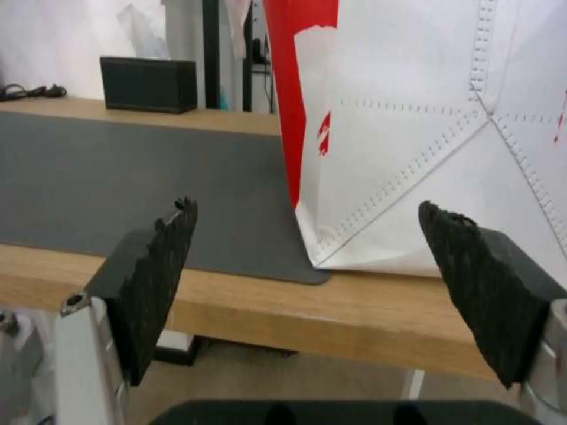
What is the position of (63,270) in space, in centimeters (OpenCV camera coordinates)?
(-18.4, 3.7, 23.8)

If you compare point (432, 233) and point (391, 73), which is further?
point (391, 73)

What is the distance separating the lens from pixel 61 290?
23.0 centimetres

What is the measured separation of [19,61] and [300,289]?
112.6 cm

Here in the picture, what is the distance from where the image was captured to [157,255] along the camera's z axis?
0.10 meters

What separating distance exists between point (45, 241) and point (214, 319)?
187 mm

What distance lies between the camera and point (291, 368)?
1195 millimetres

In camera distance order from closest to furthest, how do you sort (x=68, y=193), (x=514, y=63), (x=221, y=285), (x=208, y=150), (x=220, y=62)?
(x=514, y=63), (x=221, y=285), (x=68, y=193), (x=208, y=150), (x=220, y=62)

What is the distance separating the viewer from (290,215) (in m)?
0.31

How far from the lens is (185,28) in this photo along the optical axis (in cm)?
92.7

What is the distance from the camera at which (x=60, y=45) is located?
850 millimetres

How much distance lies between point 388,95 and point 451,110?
4.0 centimetres

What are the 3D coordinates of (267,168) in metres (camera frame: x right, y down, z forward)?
(-0.025, -0.050, 0.437)

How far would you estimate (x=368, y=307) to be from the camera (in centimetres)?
20.8

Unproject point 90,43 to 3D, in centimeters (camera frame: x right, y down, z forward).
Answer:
(-56.8, -37.2, 83.7)

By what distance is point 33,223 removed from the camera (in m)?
0.29

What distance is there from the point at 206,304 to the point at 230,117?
0.59 meters

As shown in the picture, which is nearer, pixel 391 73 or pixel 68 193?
pixel 391 73

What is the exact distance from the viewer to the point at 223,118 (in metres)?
0.73

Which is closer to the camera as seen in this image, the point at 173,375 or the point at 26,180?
the point at 26,180

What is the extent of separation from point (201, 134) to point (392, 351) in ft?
1.64

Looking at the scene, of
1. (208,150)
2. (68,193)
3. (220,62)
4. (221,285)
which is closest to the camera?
(221,285)

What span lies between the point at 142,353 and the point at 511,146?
0.22 meters
